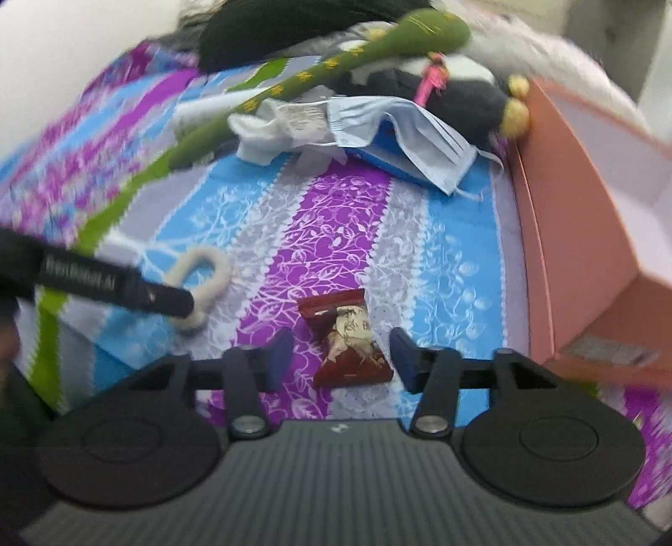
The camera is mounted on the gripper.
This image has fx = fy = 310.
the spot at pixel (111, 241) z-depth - 24.7 cm.
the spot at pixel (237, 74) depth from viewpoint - 50.9 cm.
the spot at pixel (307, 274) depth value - 23.8 cm.
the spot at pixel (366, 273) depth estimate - 23.8 cm.
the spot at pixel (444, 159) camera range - 29.4 cm.
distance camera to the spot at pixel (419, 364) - 9.2 cm.
